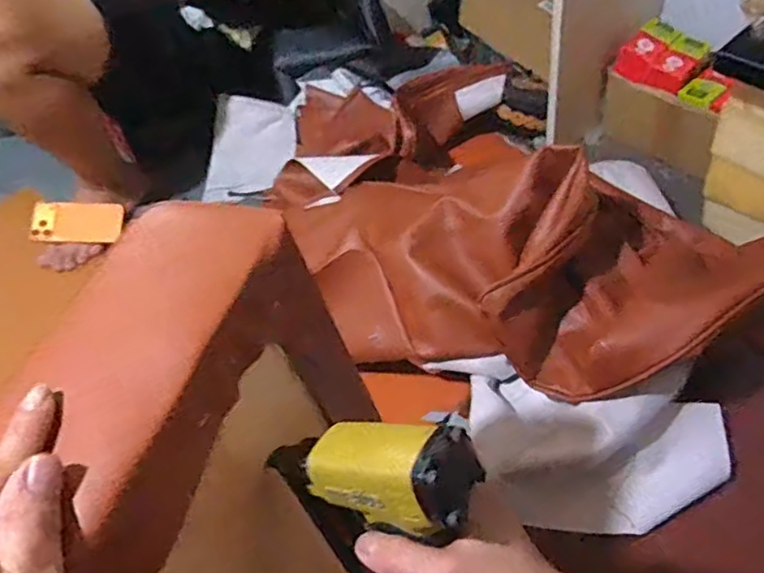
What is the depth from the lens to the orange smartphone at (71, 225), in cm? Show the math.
Opposite edges: (30, 222), (124, 223)
Physical span across the view ≈ 17.1 cm
Span in pixels = √((124 − 30)² + (223 − 222)²) = 94 px
Focal length ≈ 630 px
Distance from the camera = focal length × physical span / span in pixels = 630 × 17.1 / 94 = 114.6 cm
